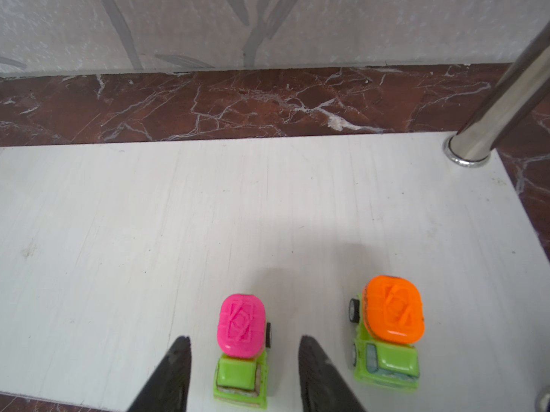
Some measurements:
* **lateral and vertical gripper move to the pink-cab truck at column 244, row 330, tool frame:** right by 0.3 cm, down by 2.8 cm
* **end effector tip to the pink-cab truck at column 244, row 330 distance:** 4.0 cm
